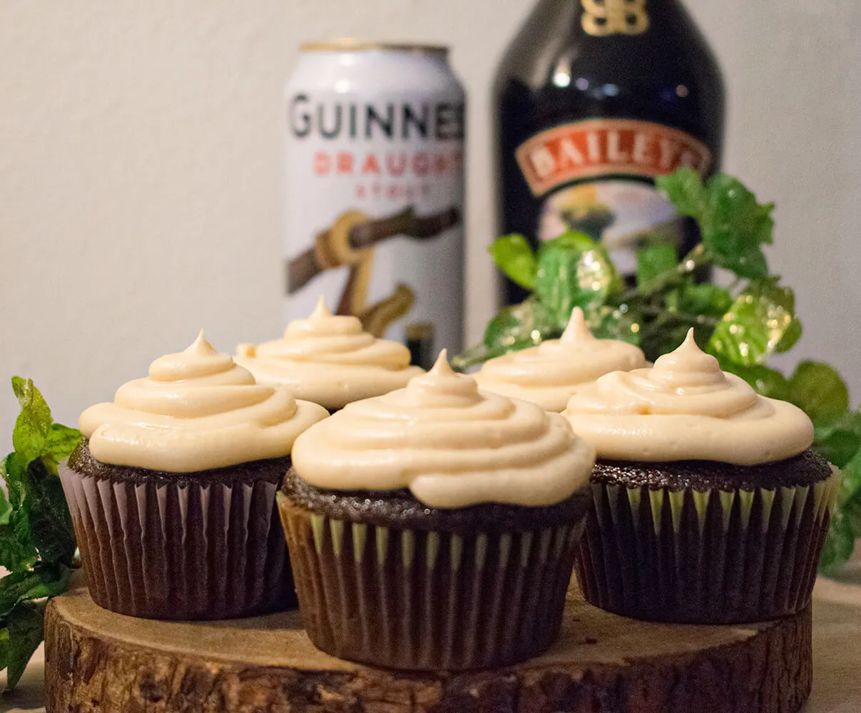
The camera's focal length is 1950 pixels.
How far into the scene is the red label near (608, 151), counting from the camera in centimetres? Leave out the unit.
Answer:
71.9
Can you tell me whether the cream cheese frosting near (448, 446) or the guinness beer can is closer to the camera?
Answer:
cream cheese frosting
How big is the depth gap between point (817, 74) and the green striped cupcake liner near (428, 592) in centimetres? Leave out the unit.
Answer:
44.0
Estimate depth: the cupcake near (436, 525). (Unit: centimetres) Leave out the unit.
Answer:
43.0
Let me know the depth of point (130, 416). (Unit: centimetres) Leave out the unit.
Answer:
47.5
Tell me how far into the scene point (357, 451) sits, measured from the camera. (Unit: centimetres) Leave out the unit.
Answer:
43.8
does point (187, 508) sit further than 100cm away from the lens
Answer:
no
